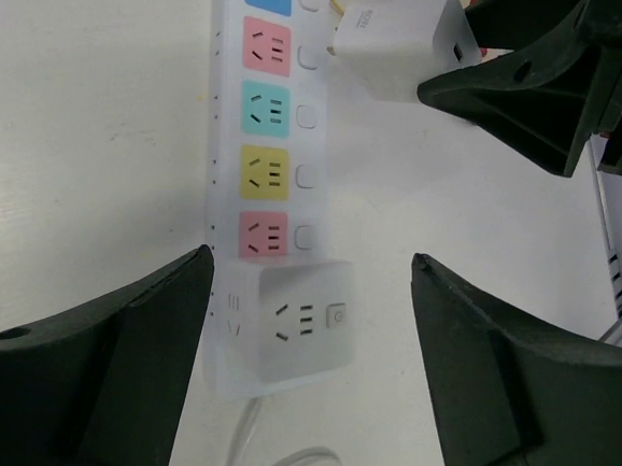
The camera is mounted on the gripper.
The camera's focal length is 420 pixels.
Query: Holding the power strip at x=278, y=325 in place, would the gripper need a rightward shift to come in line with it? Write 1 for yes and 0 for no.
Result: 0
Query: Are the gripper's fingertips right or left of the plug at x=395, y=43 from this viewpoint?
Result: left
Query: To get to the power strip, what vertical direction in the photo does the plug need to move in?
Result: down
